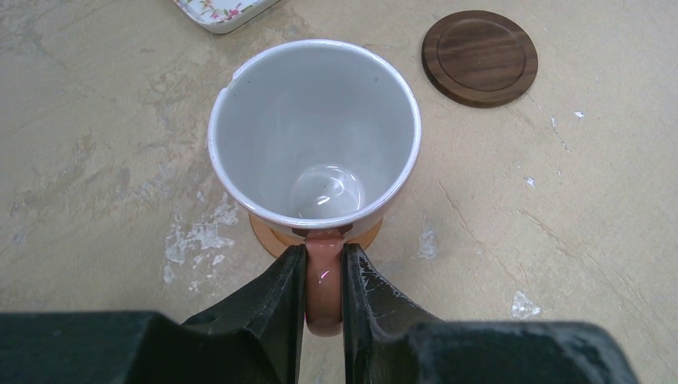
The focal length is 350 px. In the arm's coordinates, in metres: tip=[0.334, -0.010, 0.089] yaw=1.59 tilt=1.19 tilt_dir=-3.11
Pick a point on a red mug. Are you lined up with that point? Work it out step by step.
Red mug: at (316, 136)
Spot straight below the gripper: (326, 253)
Error right in the picture: about -0.008 m
Error up in the picture: about 0.064 m
Picture right, in the arm's axes = (cos(yaw), sin(yaw)) = (cos(1.59), sin(1.59)) = (-0.019, 1.000)
Picture up, in the arm's axes = (-sin(yaw), cos(yaw)) = (-1.000, -0.019)
Move = error right * picture right + error up * picture up = -0.008 * (-0.019, 1.000) + 0.064 * (-1.000, -0.019) = (-0.064, -0.009) m
Goal = tip + move = (0.334, -0.010) + (-0.064, -0.009) = (0.270, -0.019) m
Distance to move = sqrt((-0.064)^2 + (-0.009)^2) = 0.065 m
Lined up (within 0.02 m)? 0.065 >= 0.02, so no
